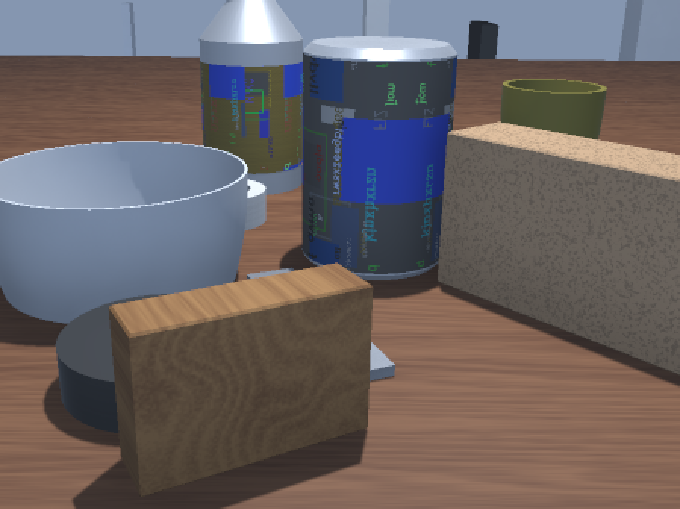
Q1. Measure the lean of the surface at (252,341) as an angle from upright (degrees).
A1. 0

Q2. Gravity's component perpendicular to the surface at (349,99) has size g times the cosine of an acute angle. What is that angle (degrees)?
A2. 90

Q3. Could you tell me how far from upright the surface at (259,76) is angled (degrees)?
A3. 0

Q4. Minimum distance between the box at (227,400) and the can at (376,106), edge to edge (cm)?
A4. 10.6

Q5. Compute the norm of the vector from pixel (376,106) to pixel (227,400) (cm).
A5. 16.7

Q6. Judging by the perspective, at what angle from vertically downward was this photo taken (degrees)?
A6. 69

